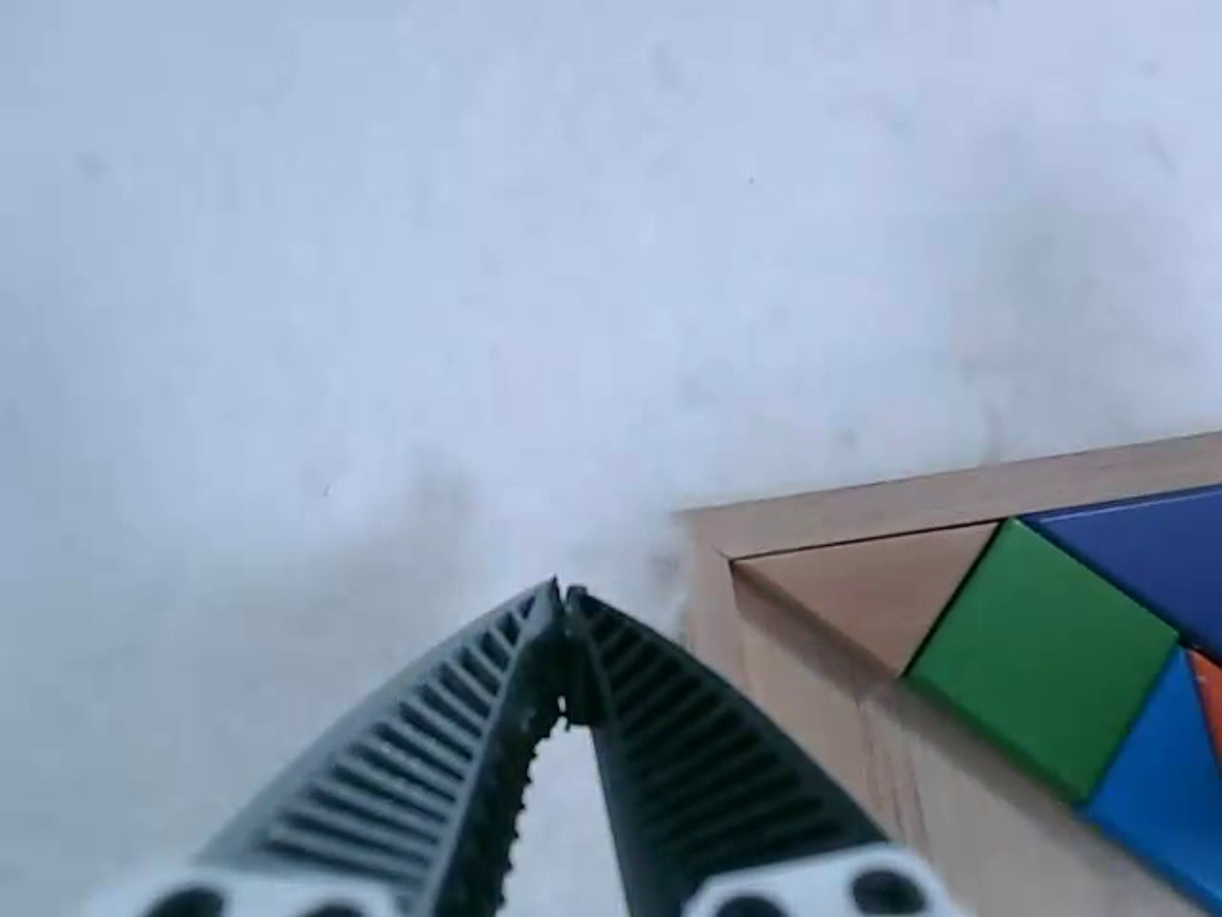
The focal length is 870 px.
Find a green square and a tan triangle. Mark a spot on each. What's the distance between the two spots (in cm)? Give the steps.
Green square: pixel (1041, 654), depth ≈ 13.9 cm
Tan triangle: pixel (881, 591), depth ≈ 14.4 cm
Difference in the image plane ≈ 2.6 cm
Depth difference = 14.4 − 13.9 = 0.5 cm
Straight-line distance = √(difference in the image plane² + depth difference²) = √(2.6² + 0.5²) = 2.6 cm
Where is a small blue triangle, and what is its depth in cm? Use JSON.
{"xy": [1156, 801], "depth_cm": 13.5}
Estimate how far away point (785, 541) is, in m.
0.145
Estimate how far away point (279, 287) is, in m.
0.155
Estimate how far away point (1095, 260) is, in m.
0.158
